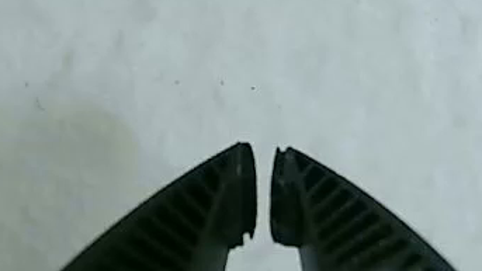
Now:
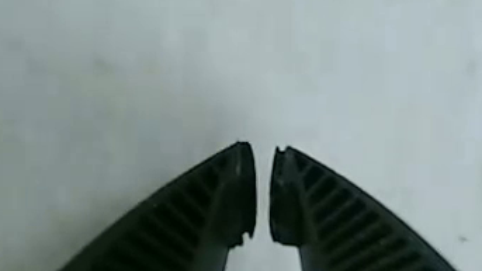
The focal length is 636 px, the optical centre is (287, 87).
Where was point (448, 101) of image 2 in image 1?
out of view
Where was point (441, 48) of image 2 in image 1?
out of view
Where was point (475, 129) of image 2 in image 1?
out of view
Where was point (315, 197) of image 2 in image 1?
on the gripper
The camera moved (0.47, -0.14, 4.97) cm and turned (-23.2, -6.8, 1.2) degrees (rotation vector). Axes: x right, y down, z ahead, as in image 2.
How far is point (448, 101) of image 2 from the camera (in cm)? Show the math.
In image 1: out of view, so can't triangulate
Depth by eye ≈ 17.4 cm
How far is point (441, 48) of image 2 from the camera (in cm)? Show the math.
In image 1: out of view, so can't triangulate
Depth by eye ≈ 17.4 cm
